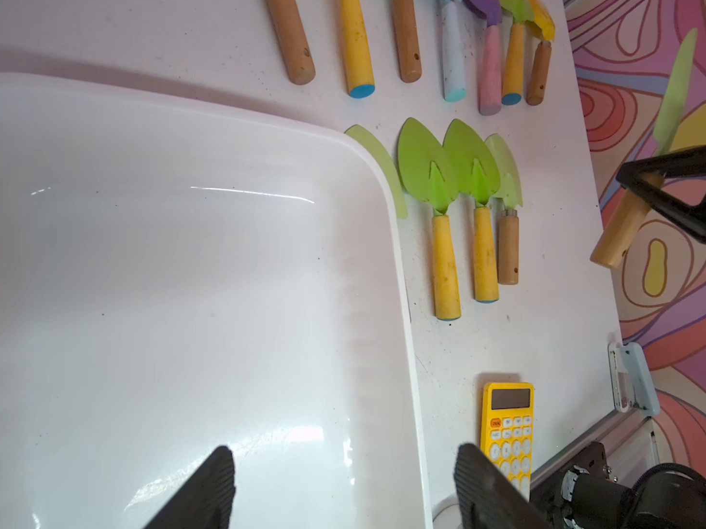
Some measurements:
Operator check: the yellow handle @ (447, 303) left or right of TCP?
right
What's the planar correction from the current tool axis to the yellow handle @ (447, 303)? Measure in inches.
4.1 inches right; 3.0 inches down
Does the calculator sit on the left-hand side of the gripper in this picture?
no
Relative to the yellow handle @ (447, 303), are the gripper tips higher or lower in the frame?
lower
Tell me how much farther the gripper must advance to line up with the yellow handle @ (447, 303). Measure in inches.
8.6 inches
